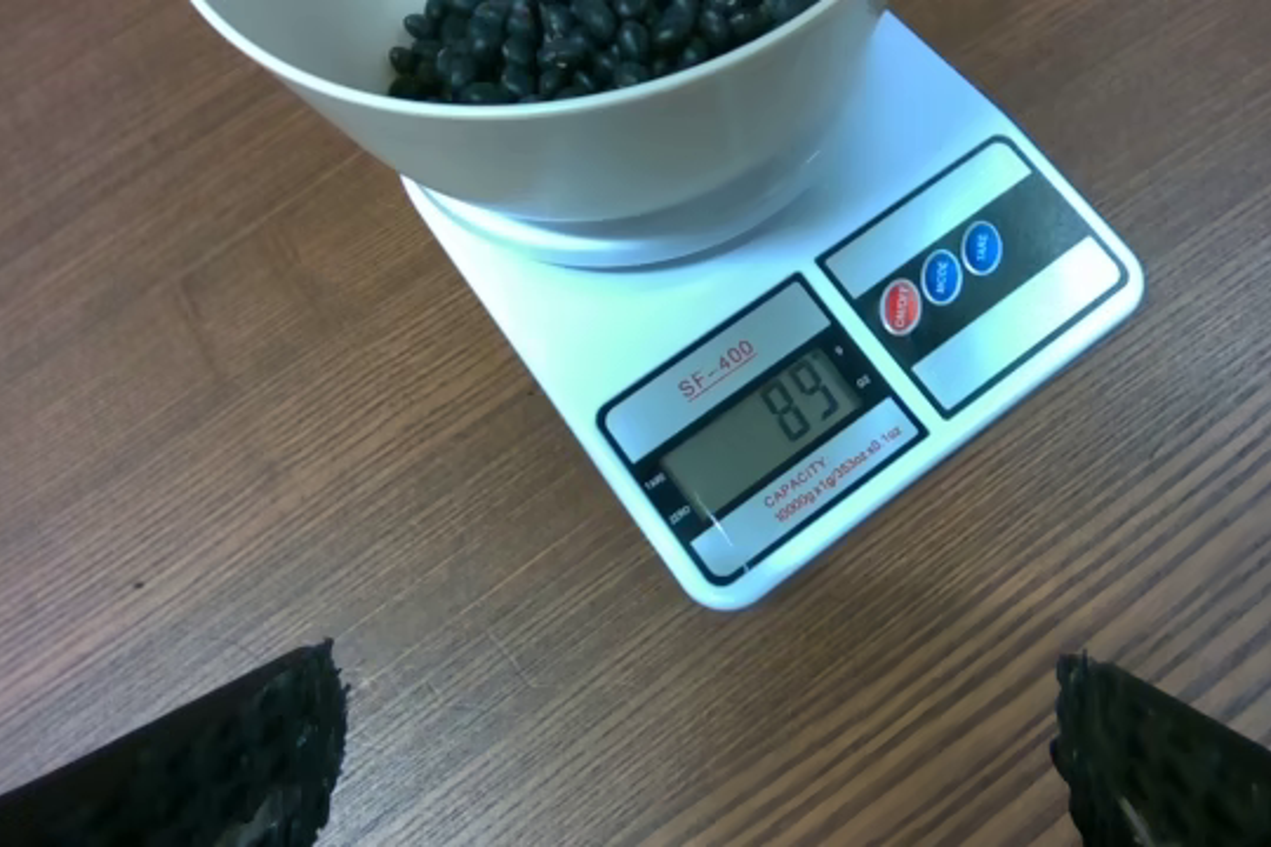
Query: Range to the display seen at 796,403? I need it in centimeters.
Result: 19.8
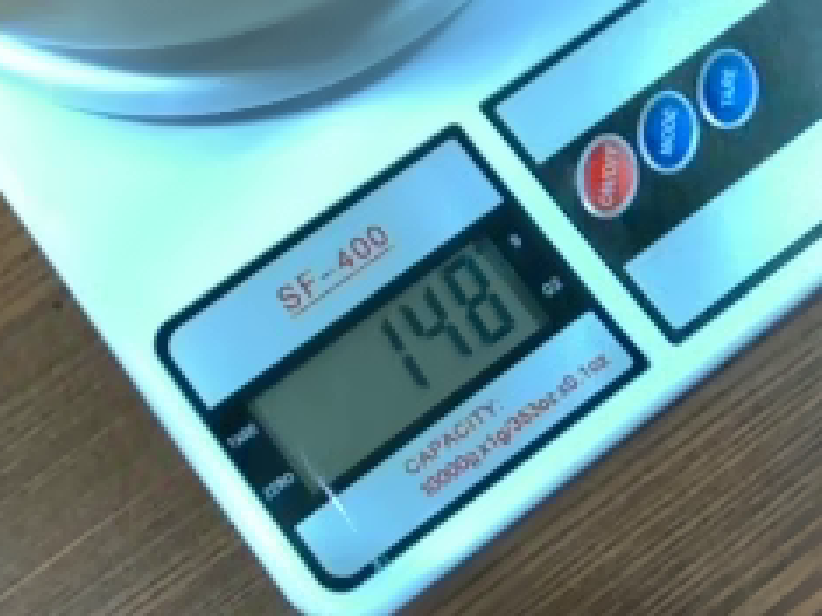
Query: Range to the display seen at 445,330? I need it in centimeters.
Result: 19.8
